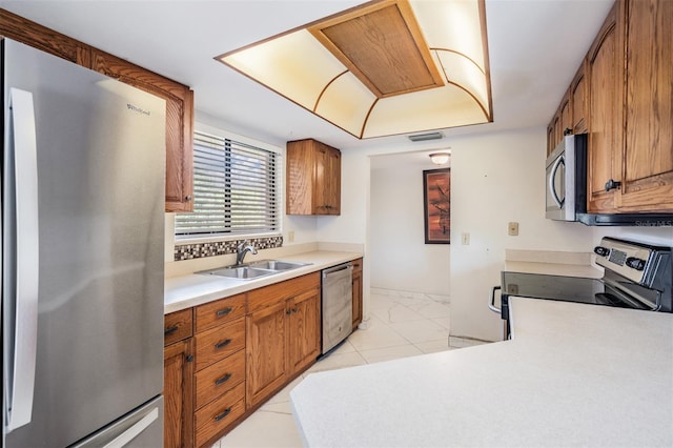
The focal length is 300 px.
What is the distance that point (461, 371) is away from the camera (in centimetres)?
79

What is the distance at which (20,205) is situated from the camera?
848 mm

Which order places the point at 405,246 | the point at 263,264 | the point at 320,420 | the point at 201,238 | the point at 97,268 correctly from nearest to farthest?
the point at 320,420, the point at 97,268, the point at 201,238, the point at 263,264, the point at 405,246

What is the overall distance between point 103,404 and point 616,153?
200 centimetres

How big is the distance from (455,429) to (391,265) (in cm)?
464

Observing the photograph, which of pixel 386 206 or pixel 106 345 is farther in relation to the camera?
pixel 386 206

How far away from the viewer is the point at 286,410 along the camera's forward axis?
2.08 metres

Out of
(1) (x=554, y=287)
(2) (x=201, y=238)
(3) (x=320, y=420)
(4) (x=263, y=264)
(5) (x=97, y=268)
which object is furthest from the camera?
(4) (x=263, y=264)

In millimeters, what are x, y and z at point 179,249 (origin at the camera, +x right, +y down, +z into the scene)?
(-1123, 184, 2172)

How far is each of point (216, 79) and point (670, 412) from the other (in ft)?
7.22

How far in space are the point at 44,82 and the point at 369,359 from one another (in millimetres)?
2812

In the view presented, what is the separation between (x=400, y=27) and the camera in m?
1.77

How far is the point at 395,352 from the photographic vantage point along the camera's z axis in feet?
9.74

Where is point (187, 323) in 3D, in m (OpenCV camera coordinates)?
(-0.77, 0.51, 1.57)

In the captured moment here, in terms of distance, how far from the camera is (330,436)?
0.56 meters

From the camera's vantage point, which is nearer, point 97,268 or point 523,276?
point 97,268

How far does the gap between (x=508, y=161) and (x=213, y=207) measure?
8.78 feet

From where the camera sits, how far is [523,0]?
113 cm

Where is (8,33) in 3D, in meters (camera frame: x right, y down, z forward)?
(-1.28, -0.74, 1.18)

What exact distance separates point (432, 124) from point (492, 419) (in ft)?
8.55

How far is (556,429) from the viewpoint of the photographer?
22.6 inches

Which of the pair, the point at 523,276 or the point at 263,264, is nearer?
the point at 523,276

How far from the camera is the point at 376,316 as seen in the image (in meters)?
4.07
